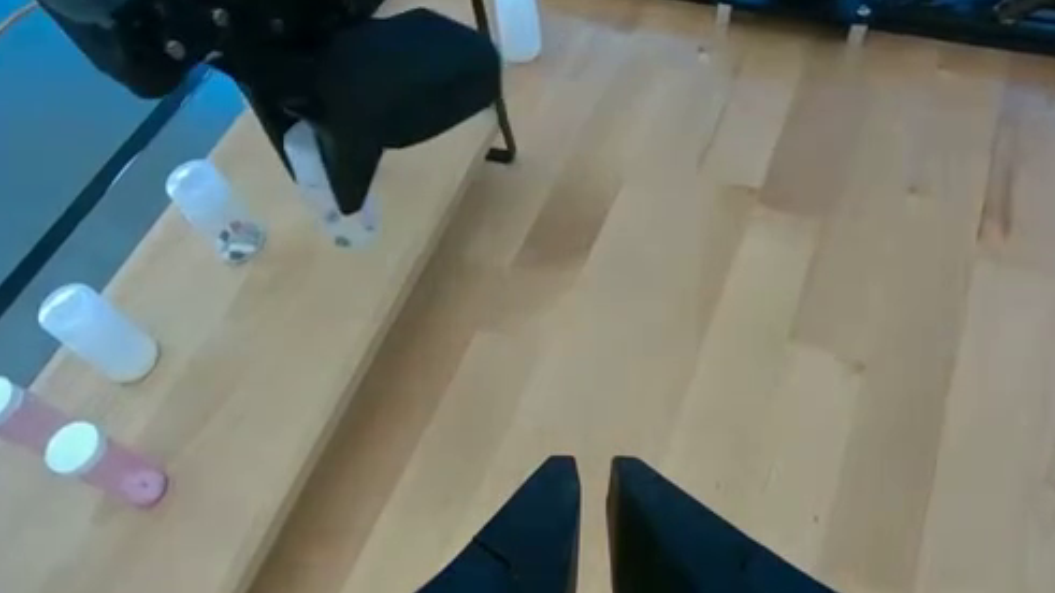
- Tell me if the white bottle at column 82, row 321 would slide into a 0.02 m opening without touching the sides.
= No
